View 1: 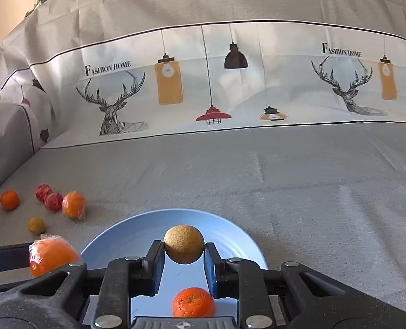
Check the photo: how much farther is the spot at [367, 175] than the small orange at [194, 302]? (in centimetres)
About 16.9 cm.
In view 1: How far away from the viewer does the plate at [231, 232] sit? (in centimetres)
It's 27.0 cm away.
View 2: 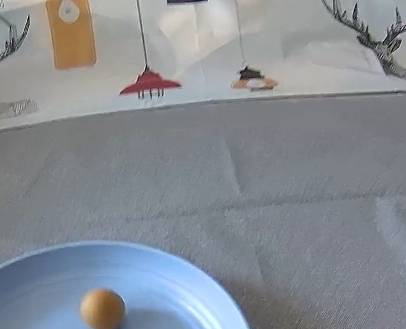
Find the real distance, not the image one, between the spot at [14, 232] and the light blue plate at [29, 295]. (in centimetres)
9.3 cm or so.
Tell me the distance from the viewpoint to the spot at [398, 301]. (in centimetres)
Roughly 26.8 cm from the viewpoint.
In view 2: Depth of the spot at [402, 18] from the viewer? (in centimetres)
About 63.3 cm.
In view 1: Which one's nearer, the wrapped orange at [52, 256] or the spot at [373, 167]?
The wrapped orange at [52, 256], it seems.
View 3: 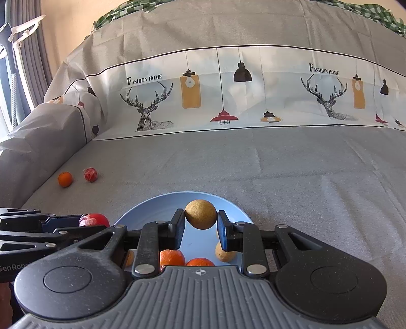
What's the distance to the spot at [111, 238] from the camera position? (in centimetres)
The depth is 7.9 cm.
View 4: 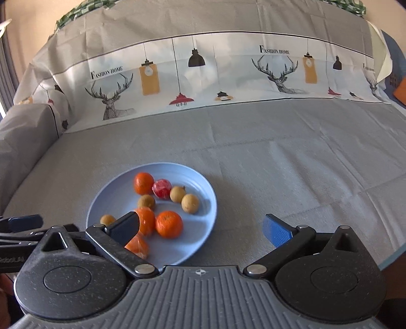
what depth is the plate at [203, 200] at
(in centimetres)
The plate at [203, 200] sits about 28.5 cm away.
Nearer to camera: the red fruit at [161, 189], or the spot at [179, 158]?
The red fruit at [161, 189] is closer.
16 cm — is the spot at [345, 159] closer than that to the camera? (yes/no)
no
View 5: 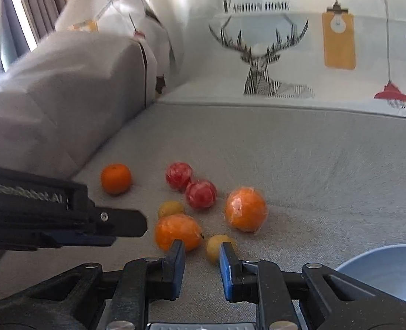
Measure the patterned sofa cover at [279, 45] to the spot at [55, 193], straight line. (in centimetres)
It's about 49.3 cm.
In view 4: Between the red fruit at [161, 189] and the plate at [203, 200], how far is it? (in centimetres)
approx 6.5 cm
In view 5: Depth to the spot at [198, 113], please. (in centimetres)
45.4 cm, roughly.
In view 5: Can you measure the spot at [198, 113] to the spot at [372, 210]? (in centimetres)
I get 30.5 cm.
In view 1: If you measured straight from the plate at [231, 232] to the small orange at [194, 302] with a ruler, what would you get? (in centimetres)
About 9.6 cm apart.
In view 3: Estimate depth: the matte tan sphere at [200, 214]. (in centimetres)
It's about 12.7 cm away.
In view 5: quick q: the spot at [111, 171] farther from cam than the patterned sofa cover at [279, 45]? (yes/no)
no
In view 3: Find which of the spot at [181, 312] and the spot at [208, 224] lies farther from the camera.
The spot at [208, 224] is more distant.
